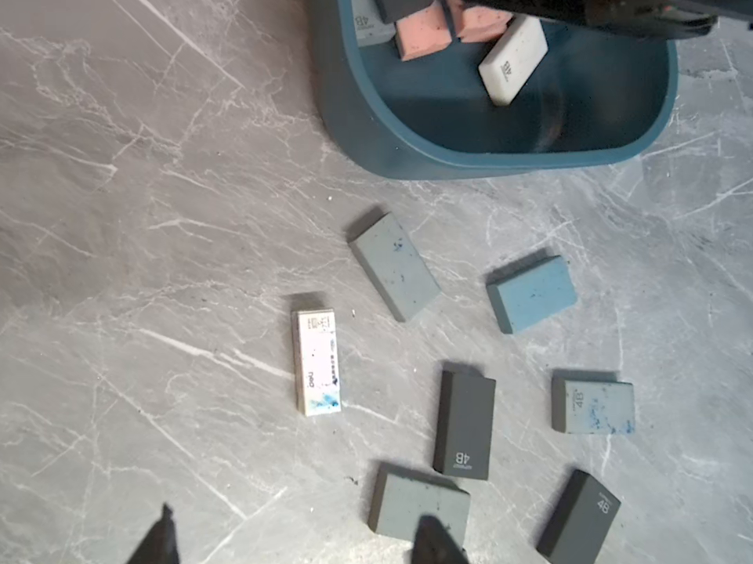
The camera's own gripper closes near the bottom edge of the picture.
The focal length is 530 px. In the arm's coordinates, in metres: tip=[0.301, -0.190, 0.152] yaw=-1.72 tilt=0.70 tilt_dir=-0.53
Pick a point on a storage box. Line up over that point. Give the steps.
Storage box: pixel (459, 164)
Spot straight below the gripper: (204, 431)
Offset right in the picture: about 0.084 m
Offset up in the picture: about 0.096 m
Picture right, in the arm's axes = (cos(yaw), sin(yaw)) = (cos(-1.72), sin(-1.72)) = (-0.149, -0.989)
Picture up, in the arm's axes = (-sin(yaw), cos(yaw)) = (0.989, -0.149)
Move = offset right * picture right + offset up * picture up = 0.084 * (-0.149, -0.989) + 0.096 * (0.989, -0.149) = (0.082, -0.097) m
Goal = tip + move = (0.301, -0.190) + (0.082, -0.097) = (0.383, -0.287) m
Distance to move = sqrt(0.082^2 + (-0.097)^2) = 0.127 m
Lined up before the move (within 0.02 m)? 0.127 >= 0.02, so no
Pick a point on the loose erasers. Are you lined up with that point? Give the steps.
Loose erasers: pixel (463, 427)
Spot straight below the gripper: (204, 431)
Offset right in the picture: about 0.120 m
Offset up in the picture: about -0.002 m
Picture right, in the arm's axes = (cos(yaw), sin(yaw)) = (cos(-1.72), sin(-1.72)) = (-0.149, -0.989)
Picture up, in the arm's axes = (-sin(yaw), cos(yaw)) = (0.989, -0.149)
Move = offset right * picture right + offset up * picture up = 0.120 * (-0.149, -0.989) + (-0.002) * (0.989, -0.149) = (-0.020, -0.118) m
Goal = tip + move = (0.301, -0.190) + (-0.020, -0.118) = (0.281, -0.308) m
Distance to move = sqrt((-0.020)^2 + (-0.118)^2) = 0.120 m
Lined up (within 0.02 m)? 0.120 >= 0.02, so no
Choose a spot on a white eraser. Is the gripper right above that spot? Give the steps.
White eraser: pixel (314, 364)
Spot straight below the gripper: (204, 431)
Offset right in the picture: about 0.045 m
Offset up in the picture: about 0.026 m
Picture right, in the arm's axes = (cos(yaw), sin(yaw)) = (cos(-1.72), sin(-1.72)) = (-0.149, -0.989)
Picture up, in the arm's axes = (-sin(yaw), cos(yaw)) = (0.989, -0.149)
Move = offset right * picture right + offset up * picture up = 0.045 * (-0.149, -0.989) + 0.026 * (0.989, -0.149) = (0.019, -0.048) m
Goal = tip + move = (0.301, -0.190) + (0.019, -0.048) = (0.320, -0.238) m
Distance to move = sqrt(0.019^2 + (-0.048)^2) = 0.052 m
Lined up (within 0.02 m)? 0.052 >= 0.02, so no
